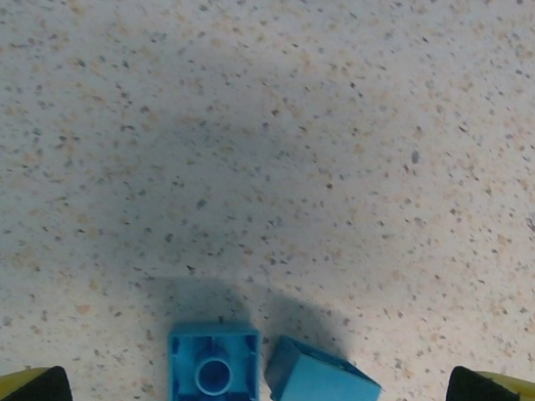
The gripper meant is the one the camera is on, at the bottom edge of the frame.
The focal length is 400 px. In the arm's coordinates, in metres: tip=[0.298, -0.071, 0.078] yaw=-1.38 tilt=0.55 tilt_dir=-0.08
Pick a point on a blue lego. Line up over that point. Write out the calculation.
Blue lego: pixel (316, 387)
Where the gripper would land: (235, 343)
Error right in the picture ≈ 0.027 m
Error up in the picture ≈ -0.013 m
Picture right, in the arm's axes = (cos(yaw), sin(yaw)) = (cos(-1.38), sin(-1.38)) = (0.190, -0.982)
Picture up, in the arm's axes = (-sin(yaw), cos(yaw)) = (0.982, 0.190)
Move = error right * picture right + error up * picture up = 0.027 * (0.190, -0.982) + (-0.013) * (0.982, 0.190) = (-0.008, -0.029) m
New position = tip + move = (0.298, -0.071) + (-0.008, -0.029) = (0.290, -0.100) m
Length of the move = sqrt((-0.008)^2 + (-0.029)^2) = 0.030 m
Lined up before the move (within 0.02 m)? 0.030 >= 0.02, so no
